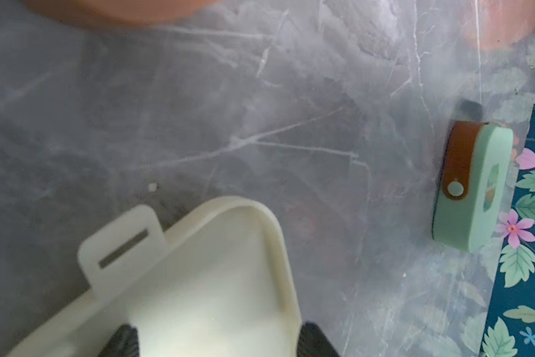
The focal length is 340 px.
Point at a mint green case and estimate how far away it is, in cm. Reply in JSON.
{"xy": [464, 219], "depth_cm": 29.0}
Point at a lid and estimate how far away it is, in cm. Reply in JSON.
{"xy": [197, 284], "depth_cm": 12.8}
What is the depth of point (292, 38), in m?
0.139
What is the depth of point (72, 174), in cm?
9.0
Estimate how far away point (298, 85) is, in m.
0.146
